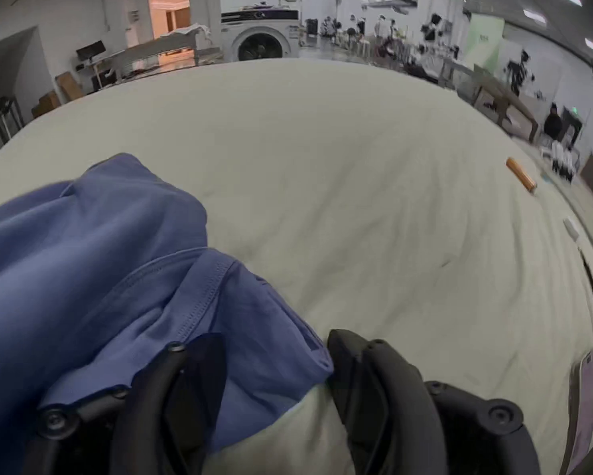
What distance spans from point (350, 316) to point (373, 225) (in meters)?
0.066

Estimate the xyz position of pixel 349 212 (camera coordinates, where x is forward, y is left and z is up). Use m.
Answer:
(0.155, -0.037, 0.017)

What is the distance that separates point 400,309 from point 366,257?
0.038m

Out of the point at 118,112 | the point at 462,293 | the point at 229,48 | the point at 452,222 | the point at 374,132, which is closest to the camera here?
the point at 462,293

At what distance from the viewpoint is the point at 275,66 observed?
18.89 inches

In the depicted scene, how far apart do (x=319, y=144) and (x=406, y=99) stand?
30.9cm

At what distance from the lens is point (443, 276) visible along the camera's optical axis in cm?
12.9

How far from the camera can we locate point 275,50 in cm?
138.3

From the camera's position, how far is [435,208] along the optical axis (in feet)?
0.544

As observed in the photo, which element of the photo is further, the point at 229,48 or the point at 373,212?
the point at 229,48

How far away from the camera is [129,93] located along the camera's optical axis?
38.6 centimetres

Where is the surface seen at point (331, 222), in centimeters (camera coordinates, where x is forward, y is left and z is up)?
(14.9, -2.3, 1.0)

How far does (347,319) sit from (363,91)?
1.354ft

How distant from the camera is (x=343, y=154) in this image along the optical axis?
0.201 m

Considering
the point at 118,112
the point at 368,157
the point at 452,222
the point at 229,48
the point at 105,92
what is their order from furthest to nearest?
the point at 229,48, the point at 105,92, the point at 118,112, the point at 368,157, the point at 452,222

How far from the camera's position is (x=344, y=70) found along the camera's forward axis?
1.626ft

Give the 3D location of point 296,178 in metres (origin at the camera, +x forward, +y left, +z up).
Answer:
(0.174, -0.001, 0.046)

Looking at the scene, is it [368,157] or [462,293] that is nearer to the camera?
[462,293]

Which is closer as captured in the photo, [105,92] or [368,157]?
[368,157]

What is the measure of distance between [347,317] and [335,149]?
0.158 m

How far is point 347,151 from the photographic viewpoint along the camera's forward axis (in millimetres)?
205

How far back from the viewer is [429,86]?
1.845ft

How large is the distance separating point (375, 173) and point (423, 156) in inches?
3.34
